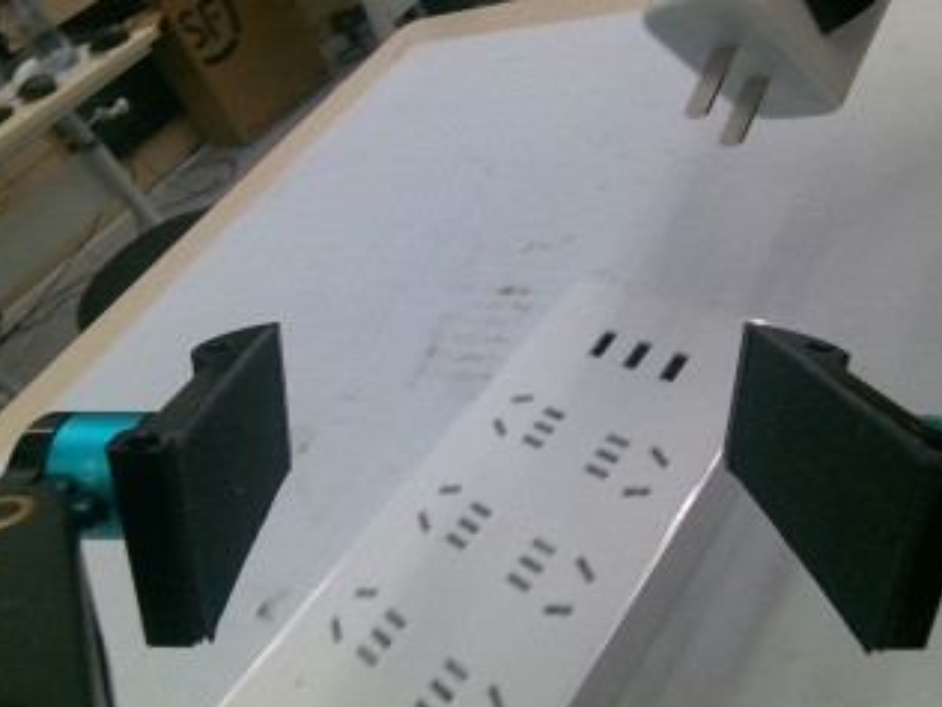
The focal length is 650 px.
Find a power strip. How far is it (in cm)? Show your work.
Position in the image: (487, 610)
Opposite edges: (420, 466), (642, 651)
Size in the image = sqrt((642 - 420)**2 + (651 - 466)**2) = 289 px
Actual size ~ 9.0 cm
Depth = focal length * actual size / size in the image = 650 * 9.0 / 289 = 20.2 cm
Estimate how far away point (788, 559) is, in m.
0.194
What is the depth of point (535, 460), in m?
0.213
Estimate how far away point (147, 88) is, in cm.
233.2
